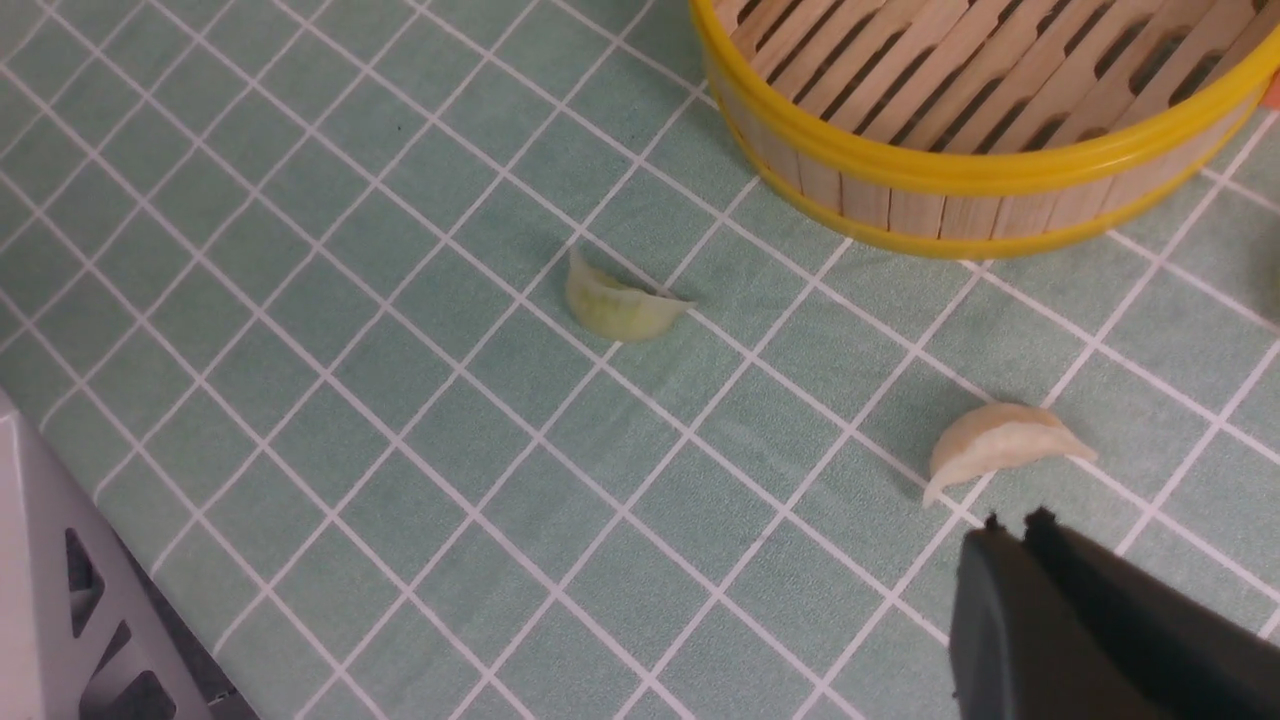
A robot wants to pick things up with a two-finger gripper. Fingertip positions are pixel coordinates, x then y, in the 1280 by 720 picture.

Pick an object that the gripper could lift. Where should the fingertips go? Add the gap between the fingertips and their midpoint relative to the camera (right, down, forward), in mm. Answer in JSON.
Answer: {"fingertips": [[975, 384], [1016, 497]], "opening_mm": 43, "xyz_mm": [121, 22, 326]}

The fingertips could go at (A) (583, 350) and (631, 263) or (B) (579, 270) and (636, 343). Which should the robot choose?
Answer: A

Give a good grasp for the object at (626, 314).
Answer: [[585, 358], [640, 260]]

